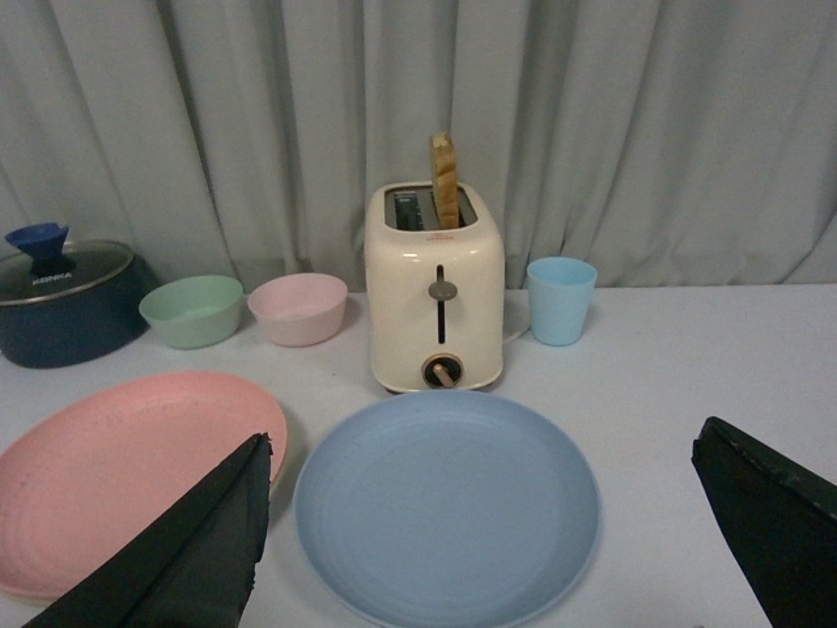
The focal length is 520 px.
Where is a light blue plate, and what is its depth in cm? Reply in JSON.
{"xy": [446, 504], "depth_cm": 39.7}
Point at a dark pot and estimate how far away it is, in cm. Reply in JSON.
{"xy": [71, 300], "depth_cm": 54.8}
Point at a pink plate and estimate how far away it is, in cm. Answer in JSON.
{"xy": [106, 465], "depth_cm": 44.1}
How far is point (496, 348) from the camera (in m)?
0.502
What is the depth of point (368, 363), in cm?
57.0
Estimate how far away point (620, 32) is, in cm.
52.1
